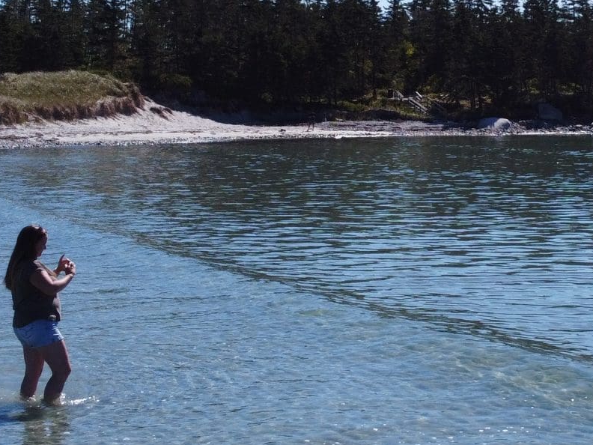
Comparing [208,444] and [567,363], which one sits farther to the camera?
[567,363]

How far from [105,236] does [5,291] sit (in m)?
9.70

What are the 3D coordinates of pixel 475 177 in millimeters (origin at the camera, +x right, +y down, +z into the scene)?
(9757, -2410, 58105)

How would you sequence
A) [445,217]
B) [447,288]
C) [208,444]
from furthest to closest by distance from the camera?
[445,217]
[447,288]
[208,444]

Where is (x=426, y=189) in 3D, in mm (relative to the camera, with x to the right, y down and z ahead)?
(6061, -1478, 49772)

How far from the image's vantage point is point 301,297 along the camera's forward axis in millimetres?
22577

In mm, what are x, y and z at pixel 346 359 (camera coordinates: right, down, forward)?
(804, 2073, 16750)

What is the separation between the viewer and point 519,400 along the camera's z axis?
46.6 ft

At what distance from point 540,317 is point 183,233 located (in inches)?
636

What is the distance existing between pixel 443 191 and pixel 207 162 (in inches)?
1056

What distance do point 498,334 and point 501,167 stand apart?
4985 centimetres

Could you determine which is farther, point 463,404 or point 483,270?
point 483,270

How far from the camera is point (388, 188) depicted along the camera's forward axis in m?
50.8

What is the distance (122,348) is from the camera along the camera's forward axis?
17848 millimetres

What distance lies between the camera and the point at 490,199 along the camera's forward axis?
45.1m

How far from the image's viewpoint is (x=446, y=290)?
23.0 metres

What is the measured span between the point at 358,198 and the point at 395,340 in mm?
27884

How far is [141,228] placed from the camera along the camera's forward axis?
35425 millimetres

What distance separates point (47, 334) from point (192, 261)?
559 inches

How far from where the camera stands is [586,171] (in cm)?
6245

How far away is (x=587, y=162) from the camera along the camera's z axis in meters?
71.3

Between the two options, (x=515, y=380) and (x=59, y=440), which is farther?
(x=515, y=380)

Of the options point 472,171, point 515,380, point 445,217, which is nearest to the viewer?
point 515,380
